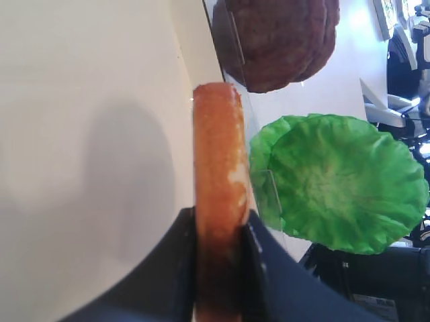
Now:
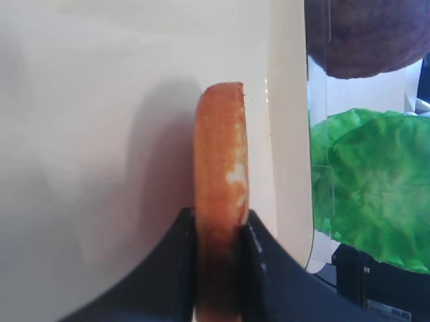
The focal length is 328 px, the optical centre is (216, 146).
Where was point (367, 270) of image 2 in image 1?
[346, 264]
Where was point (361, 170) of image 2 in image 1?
[299, 169]
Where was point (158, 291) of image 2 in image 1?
on the gripper
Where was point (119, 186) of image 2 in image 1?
[55, 211]
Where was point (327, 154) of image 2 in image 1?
[269, 159]
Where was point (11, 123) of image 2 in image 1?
out of view
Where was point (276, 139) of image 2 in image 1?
hidden
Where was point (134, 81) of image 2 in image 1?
[58, 123]
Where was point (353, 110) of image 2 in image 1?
[282, 117]
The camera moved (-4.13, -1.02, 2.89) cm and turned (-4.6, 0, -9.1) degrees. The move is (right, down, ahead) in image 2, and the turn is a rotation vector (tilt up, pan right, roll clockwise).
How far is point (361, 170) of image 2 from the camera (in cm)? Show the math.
Match in image 1: (299, 169)
Lens distortion: small
Corrected for the turn = (299, 169) rotated by (4.6, 0, 9.1) degrees = (296, 156)
Parallax in x = 296 - 361 = -65 px
Pixels from centre = 296 - 216 = 80 px
Depth = (focal length × move right - pixels from centre × move ahead) / parallax = (328 × (-4.13) - 80 × 2.89) / (-65) = (-1354.64 - 231.2) / (-65) = -1585.84 / (-65) = 24.4 cm
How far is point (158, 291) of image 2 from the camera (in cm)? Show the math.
Match in image 1: it moves with the camera, so can't triangulate
Estimated depth ≈ 6.8 cm
